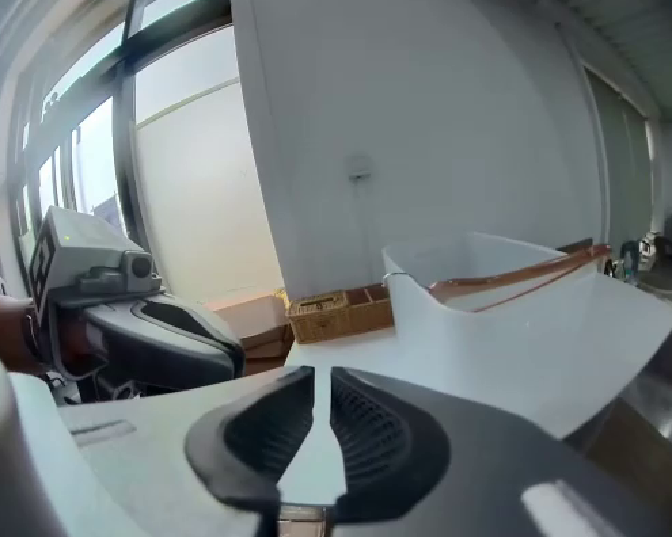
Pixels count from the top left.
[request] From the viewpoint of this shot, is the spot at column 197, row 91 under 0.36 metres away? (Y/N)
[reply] N
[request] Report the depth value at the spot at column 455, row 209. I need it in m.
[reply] 0.786 metres
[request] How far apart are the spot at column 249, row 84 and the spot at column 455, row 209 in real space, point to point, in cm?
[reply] 96.9 centimetres
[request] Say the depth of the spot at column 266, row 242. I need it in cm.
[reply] 107.9 centimetres
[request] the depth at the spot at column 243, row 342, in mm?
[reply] 579 millimetres
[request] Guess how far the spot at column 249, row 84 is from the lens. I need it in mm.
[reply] 582 millimetres
